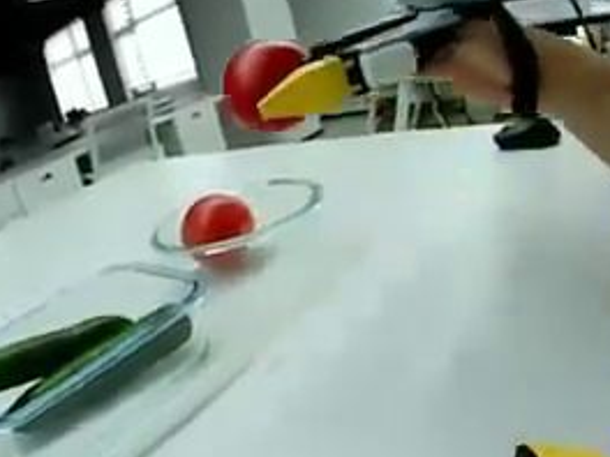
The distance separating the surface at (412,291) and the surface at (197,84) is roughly 4775 mm.
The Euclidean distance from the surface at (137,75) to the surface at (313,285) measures 5174 mm.
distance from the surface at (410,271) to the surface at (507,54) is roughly 193 mm
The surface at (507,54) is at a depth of 297 mm.
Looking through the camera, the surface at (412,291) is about 373 mm away.
